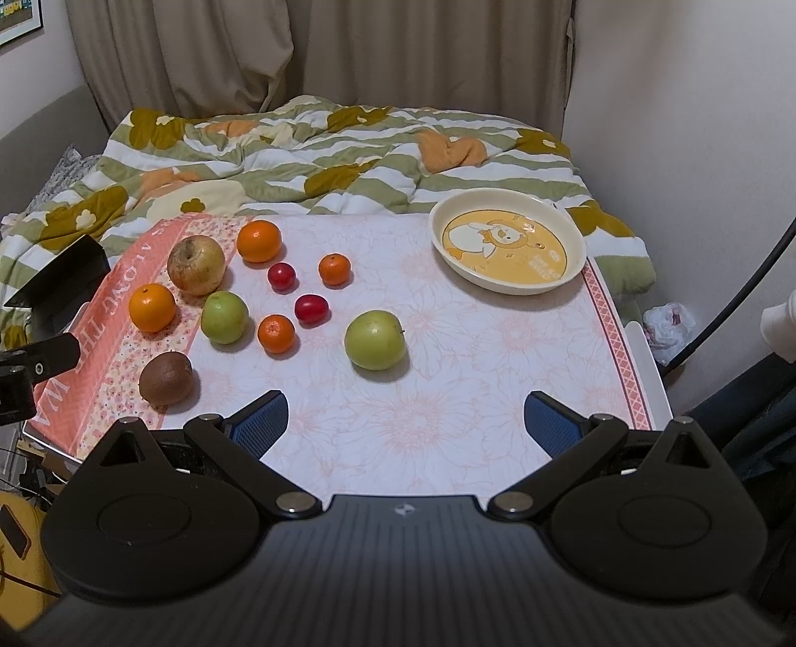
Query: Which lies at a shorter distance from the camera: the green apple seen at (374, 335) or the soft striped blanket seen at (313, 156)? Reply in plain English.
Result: The nearer one is the green apple.
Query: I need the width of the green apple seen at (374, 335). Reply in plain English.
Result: It measures about 52 millimeters.
